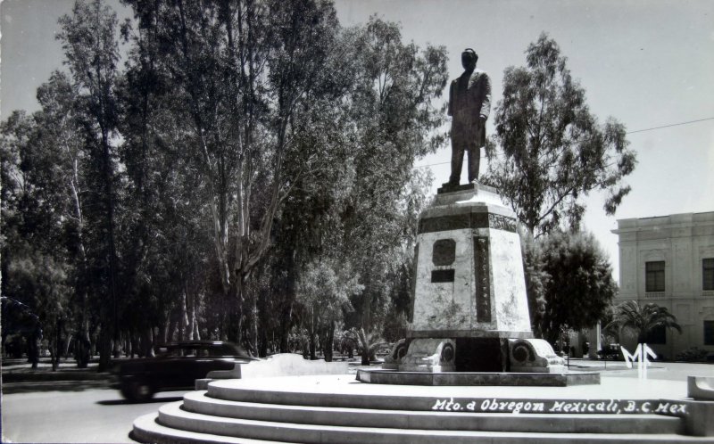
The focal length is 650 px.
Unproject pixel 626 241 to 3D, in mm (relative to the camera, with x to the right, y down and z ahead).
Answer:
(21172, 1510, 51031)

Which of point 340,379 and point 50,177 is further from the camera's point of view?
point 50,177

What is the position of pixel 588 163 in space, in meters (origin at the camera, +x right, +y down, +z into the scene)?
(11.98, -3.03, 33.56)

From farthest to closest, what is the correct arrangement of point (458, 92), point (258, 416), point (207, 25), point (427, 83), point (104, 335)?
1. point (427, 83)
2. point (104, 335)
3. point (207, 25)
4. point (458, 92)
5. point (258, 416)

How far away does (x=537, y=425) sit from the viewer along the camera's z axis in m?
7.26

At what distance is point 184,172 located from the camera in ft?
93.0

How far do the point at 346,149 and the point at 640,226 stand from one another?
3410 cm

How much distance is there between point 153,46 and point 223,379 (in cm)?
1513

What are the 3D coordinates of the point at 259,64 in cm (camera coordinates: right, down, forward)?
(-360, -581, 2391)

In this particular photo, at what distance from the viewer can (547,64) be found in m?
35.0

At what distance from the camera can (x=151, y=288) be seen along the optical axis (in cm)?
3047

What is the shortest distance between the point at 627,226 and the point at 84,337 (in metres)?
39.9

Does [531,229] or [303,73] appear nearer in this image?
[303,73]

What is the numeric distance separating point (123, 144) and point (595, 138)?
23.1 m

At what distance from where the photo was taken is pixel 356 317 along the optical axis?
4109 centimetres

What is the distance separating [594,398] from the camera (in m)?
7.77

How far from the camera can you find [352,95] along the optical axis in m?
25.7

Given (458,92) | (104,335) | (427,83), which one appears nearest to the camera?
(458,92)

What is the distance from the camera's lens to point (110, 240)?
26.5m

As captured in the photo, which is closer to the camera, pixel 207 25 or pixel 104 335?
pixel 207 25

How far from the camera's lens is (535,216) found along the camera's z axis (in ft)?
112

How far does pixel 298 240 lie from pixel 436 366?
54.7 ft

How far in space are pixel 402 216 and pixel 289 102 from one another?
977cm
